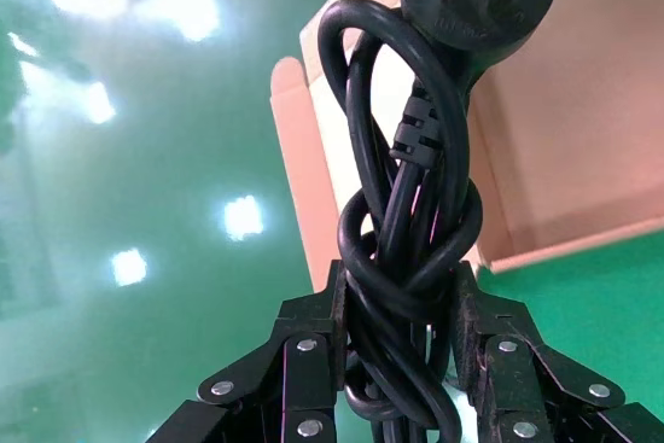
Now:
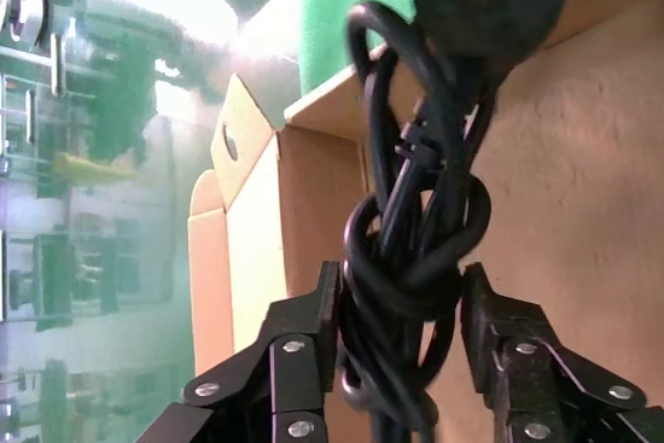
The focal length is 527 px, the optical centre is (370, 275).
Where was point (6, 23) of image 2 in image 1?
out of view
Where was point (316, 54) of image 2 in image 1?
out of view
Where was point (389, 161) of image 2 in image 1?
moved
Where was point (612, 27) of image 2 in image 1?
out of view
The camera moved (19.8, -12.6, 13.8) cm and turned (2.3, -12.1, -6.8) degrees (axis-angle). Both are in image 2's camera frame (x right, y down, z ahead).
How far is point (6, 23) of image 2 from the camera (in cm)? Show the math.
In image 1: out of view, so can't triangulate
Estimated depth: about 422.3 cm
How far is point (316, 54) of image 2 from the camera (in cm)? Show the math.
In image 1: out of view, so can't triangulate
Estimated depth: about 33.1 cm
